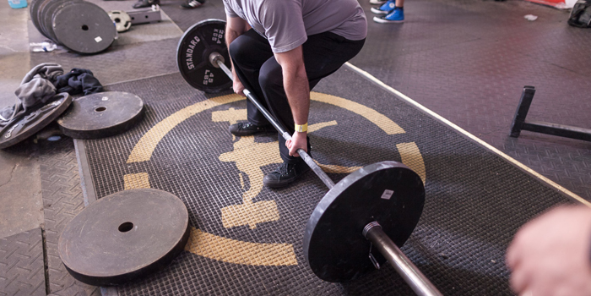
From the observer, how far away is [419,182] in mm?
1261

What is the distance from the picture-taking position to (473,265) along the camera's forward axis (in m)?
1.53

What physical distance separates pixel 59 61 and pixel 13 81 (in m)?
0.50

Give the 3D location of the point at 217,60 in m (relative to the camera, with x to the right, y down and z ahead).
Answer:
(-0.60, -0.68, 2.71)

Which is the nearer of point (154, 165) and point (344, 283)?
point (344, 283)

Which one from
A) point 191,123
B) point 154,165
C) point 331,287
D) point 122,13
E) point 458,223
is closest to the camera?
point 331,287

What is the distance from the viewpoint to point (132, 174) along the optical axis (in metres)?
2.04

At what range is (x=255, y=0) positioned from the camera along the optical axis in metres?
1.43

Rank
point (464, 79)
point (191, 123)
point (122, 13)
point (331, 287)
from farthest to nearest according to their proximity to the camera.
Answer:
point (122, 13) > point (464, 79) > point (191, 123) > point (331, 287)

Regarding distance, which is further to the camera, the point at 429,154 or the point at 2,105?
the point at 2,105

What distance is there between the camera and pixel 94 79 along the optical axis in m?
2.92

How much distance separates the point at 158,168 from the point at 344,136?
3.97 ft

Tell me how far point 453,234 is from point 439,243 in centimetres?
10

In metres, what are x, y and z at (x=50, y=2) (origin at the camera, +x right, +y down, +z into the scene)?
(-2.54, -1.51, 3.63)

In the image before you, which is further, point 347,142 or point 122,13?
point 122,13

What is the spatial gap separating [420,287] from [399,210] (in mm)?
296

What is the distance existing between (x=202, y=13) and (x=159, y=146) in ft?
11.2

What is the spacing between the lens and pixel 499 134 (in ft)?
8.05

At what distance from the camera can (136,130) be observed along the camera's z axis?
2438 mm

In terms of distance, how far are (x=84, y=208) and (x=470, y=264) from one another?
1819mm

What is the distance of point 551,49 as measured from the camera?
3896 millimetres

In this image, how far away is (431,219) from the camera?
1.75m

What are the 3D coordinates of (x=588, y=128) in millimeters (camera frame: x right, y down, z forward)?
(2025, -131, 2422)
